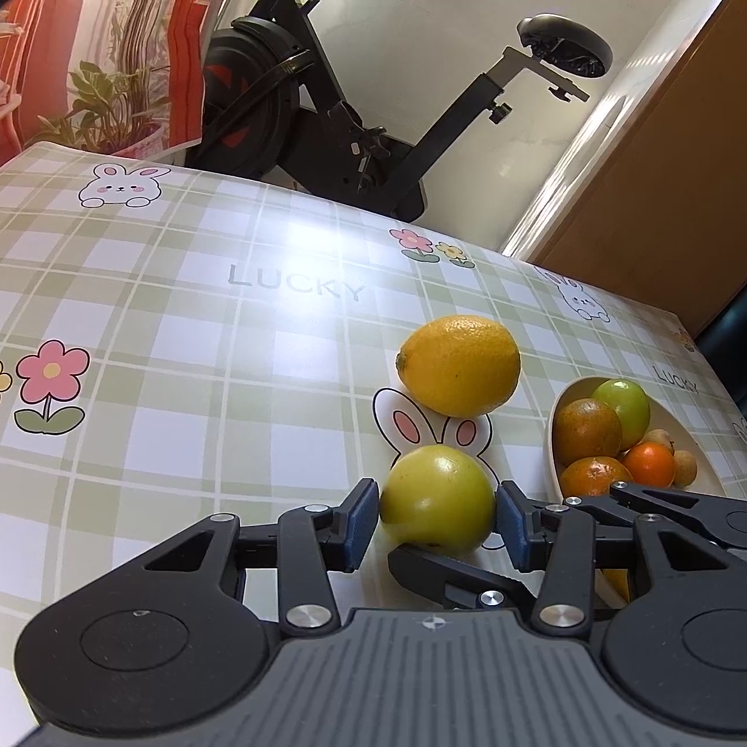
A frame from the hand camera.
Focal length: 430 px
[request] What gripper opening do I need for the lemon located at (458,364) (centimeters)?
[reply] 5.7 centimeters
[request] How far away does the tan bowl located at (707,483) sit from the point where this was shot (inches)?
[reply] 11.4 inches
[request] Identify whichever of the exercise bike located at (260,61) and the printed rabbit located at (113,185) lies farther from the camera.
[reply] The exercise bike
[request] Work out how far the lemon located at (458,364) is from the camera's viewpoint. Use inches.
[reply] 8.0 inches
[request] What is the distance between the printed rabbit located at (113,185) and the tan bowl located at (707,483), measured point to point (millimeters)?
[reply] 519 millimeters
